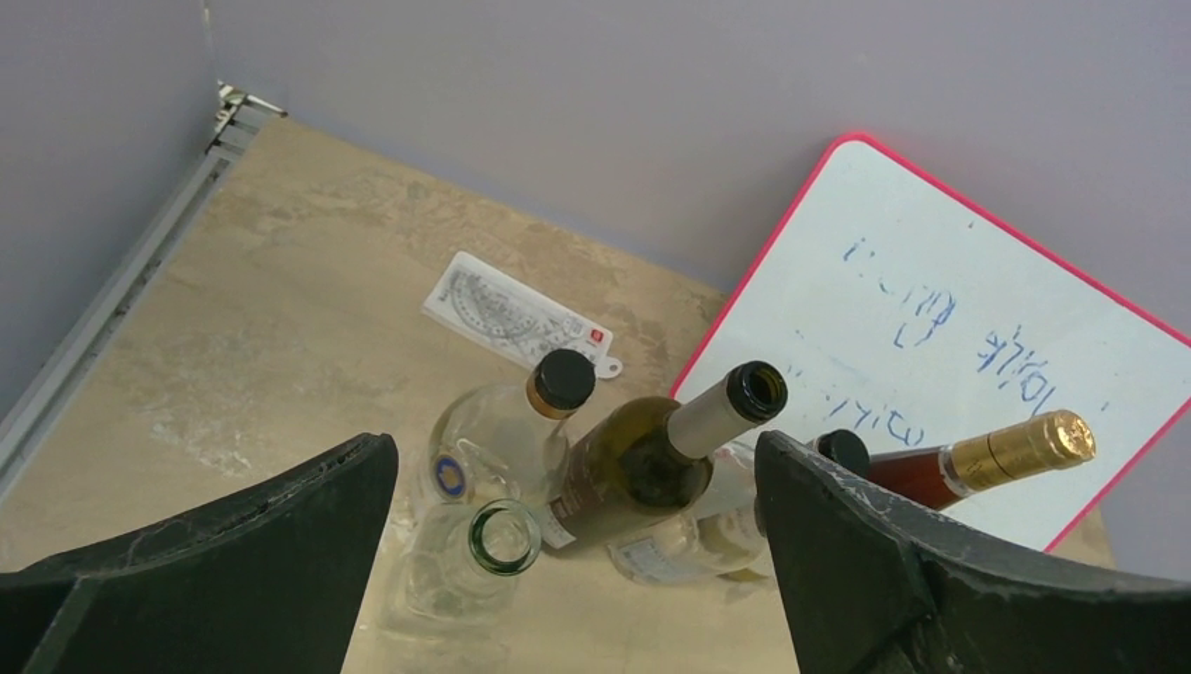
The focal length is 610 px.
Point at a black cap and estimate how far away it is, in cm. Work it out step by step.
Pixel: (563, 372)
Edge pixels: (539, 362), (589, 396)
Apparent size = sqrt((589 - 539)**2 + (396 - 362)**2) = 60 px
Actual size ~ 2.8 cm
Distance from the camera = focal length * actual size / apparent size = 610 * 2.8 / 60 = 28.5 cm
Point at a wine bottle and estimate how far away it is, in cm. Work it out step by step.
Pixel: (638, 464)
Edge pixels: (638, 399), (685, 509)
Apparent size = sqrt((685 - 638)**2 + (509 - 399)**2) = 120 px
Actual size ~ 7.1 cm
Distance from the camera = focal length * actual size / apparent size = 610 * 7.1 / 120 = 36.1 cm
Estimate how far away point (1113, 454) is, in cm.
56.6
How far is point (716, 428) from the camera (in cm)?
29.8
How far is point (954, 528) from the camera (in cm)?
8.6
